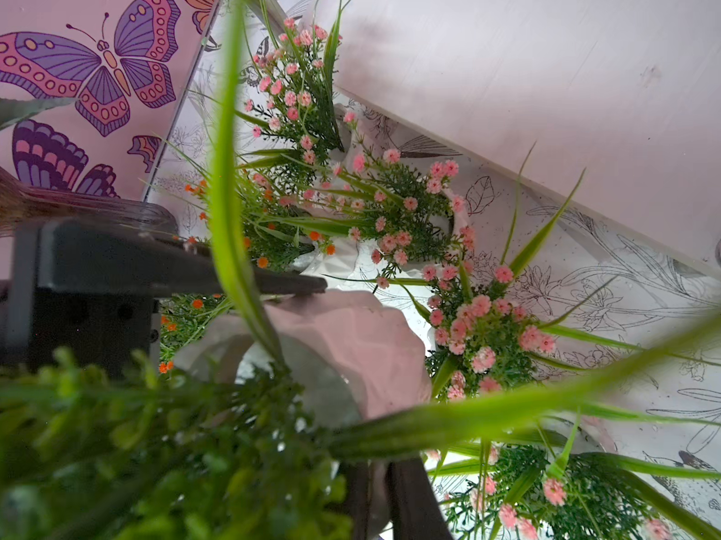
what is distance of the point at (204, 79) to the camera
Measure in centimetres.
Approximately 55.0 centimetres.
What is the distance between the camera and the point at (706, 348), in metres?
Approximately 0.247 metres.
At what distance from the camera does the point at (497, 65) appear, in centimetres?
Approximately 28.0 centimetres.
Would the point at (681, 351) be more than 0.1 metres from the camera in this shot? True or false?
True.
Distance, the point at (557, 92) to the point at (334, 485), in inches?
Approximately 12.6 inches.
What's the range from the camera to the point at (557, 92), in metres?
Approximately 0.256 metres.
